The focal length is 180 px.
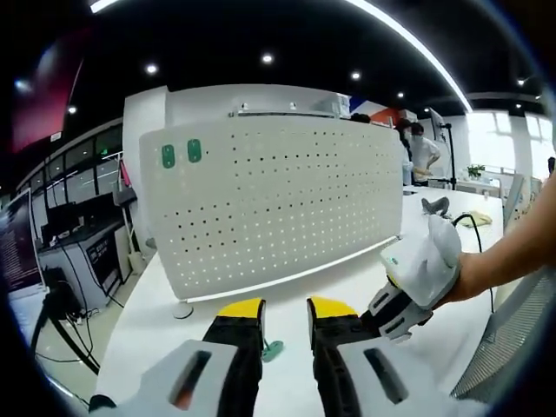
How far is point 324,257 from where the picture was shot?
45.0cm

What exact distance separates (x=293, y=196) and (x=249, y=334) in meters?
0.333

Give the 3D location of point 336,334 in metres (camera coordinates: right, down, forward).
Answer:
(0.025, 0.056, 0.069)

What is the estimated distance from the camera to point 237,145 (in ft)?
1.078

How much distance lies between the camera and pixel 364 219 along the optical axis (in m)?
0.479

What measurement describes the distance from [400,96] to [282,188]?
4866 millimetres

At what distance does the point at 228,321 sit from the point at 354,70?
151.37 inches

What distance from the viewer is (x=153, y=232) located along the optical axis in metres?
0.297

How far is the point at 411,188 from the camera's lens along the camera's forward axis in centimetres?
151.4

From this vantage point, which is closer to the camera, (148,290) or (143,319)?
(143,319)

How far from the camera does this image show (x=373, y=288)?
0.336 m

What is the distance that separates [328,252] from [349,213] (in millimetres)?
114

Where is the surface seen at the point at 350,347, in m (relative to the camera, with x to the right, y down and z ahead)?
(0.027, 0.055, 0.056)

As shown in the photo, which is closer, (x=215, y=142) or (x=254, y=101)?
(x=215, y=142)

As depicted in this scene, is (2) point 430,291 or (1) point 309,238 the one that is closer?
(2) point 430,291

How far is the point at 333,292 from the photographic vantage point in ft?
1.168

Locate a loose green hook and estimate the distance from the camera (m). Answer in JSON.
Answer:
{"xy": [273, 349], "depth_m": 0.222}

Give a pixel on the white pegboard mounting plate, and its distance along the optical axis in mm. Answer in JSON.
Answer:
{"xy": [278, 200], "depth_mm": 379}

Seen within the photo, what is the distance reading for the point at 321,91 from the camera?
9.634 ft
